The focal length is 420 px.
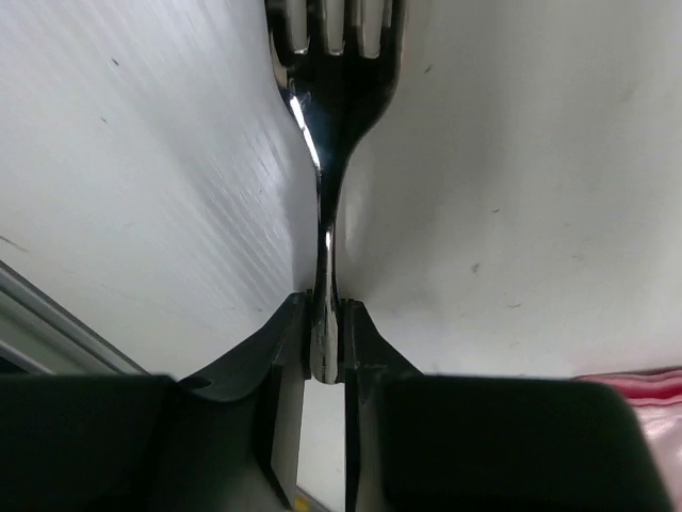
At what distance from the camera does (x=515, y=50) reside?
0.278ft

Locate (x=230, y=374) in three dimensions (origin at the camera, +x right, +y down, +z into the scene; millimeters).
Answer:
(-21, 22, 80)

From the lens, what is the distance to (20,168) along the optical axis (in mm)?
115

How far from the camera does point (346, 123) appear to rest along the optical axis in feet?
0.305

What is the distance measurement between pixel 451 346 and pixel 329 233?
0.263 ft

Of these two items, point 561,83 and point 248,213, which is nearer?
point 561,83

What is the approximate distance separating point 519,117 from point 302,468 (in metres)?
0.283

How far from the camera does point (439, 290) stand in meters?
0.142

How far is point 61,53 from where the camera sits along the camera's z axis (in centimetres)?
9.1

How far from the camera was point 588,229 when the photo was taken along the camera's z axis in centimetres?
11.8

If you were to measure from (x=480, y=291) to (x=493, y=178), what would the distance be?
0.153 feet

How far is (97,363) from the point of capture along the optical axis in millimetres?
200

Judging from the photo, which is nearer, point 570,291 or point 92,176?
point 92,176

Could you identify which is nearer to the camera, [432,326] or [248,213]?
[248,213]

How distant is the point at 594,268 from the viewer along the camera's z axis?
0.424 feet

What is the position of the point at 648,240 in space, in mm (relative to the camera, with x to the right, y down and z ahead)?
(89, -6, 120)

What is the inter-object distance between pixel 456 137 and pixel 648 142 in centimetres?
4.5

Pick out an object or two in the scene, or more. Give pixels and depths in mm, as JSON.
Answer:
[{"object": "silver fork", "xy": [331, 107], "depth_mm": 91}]
